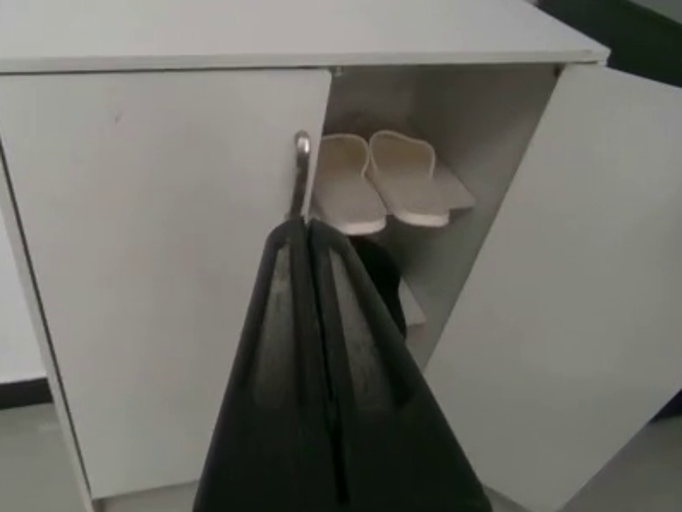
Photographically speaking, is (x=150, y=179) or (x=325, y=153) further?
(x=325, y=153)

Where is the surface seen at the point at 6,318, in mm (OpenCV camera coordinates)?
(-504, 94, 785)

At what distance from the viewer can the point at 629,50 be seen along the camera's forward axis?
0.656 m

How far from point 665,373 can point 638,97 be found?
30.0 centimetres

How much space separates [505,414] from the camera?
0.765 meters

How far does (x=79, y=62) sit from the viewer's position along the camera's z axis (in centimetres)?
33.4

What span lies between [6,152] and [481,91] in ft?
1.619

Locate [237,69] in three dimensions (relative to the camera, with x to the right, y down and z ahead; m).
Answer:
(-0.072, -0.128, 0.380)

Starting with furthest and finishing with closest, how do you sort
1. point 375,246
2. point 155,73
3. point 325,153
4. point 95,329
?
point 375,246, point 325,153, point 95,329, point 155,73

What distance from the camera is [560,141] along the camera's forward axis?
0.552 m

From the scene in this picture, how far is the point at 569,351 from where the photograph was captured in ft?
2.205

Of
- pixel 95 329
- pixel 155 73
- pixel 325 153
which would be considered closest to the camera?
pixel 155 73

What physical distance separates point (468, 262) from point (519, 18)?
0.271 m

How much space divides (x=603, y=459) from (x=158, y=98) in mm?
667

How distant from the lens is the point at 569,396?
2.315 feet

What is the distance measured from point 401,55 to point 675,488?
3.464ft

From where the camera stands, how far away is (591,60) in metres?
0.506

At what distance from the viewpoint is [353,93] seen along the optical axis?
2.489 feet

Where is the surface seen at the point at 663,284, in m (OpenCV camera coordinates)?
(0.303, 0.027, 0.586)

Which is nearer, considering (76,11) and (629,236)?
(76,11)

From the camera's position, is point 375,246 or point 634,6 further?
point 375,246

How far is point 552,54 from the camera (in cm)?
48.7

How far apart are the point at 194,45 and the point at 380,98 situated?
17.29 inches
